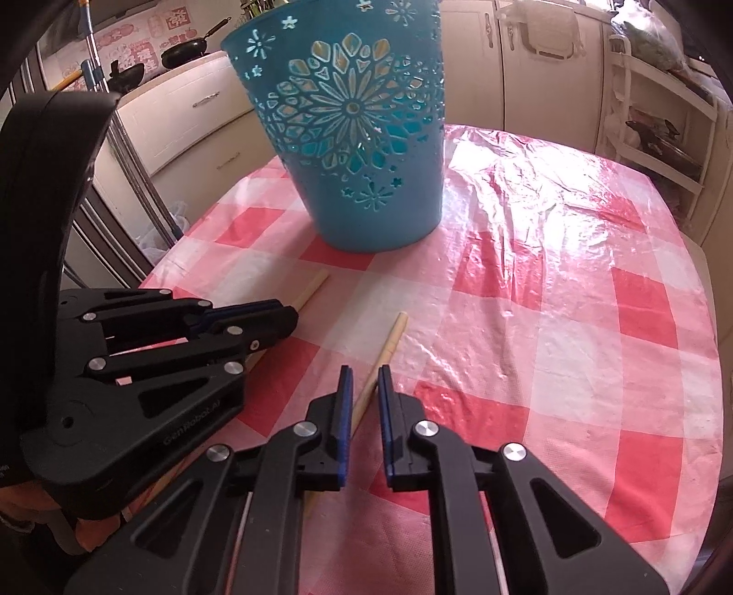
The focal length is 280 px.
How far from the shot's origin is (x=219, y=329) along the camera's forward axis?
0.372 ft

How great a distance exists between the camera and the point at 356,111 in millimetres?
104

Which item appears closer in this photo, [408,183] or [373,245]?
[408,183]

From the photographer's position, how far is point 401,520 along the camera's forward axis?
0.087 meters

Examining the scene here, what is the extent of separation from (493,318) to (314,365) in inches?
3.79

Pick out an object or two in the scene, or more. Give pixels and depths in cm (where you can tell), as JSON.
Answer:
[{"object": "wire shelf rack", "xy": [660, 128]}, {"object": "tall teal cut-out basket", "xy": [380, 215], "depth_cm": 15.9}]

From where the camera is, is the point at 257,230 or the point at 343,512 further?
the point at 257,230

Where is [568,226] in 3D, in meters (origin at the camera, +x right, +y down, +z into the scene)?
(0.152, -0.060, 0.165)

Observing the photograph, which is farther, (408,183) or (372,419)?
(408,183)

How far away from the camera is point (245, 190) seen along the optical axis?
29.1cm

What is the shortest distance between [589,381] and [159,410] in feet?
0.581

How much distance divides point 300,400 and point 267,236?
0.491 feet

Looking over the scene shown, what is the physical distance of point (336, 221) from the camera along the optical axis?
16.9 centimetres

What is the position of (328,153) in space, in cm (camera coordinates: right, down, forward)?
(-1.9, -7.6, 12.4)

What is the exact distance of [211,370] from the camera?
83 millimetres

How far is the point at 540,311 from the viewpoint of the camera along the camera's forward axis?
0.432ft

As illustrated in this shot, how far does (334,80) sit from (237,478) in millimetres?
147

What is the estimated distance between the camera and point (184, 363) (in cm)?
8.2
